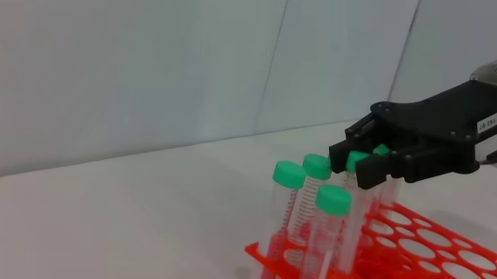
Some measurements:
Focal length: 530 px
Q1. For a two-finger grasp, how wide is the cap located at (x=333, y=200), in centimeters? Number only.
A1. 2.0

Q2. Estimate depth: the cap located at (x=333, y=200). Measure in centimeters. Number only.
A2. 32.1

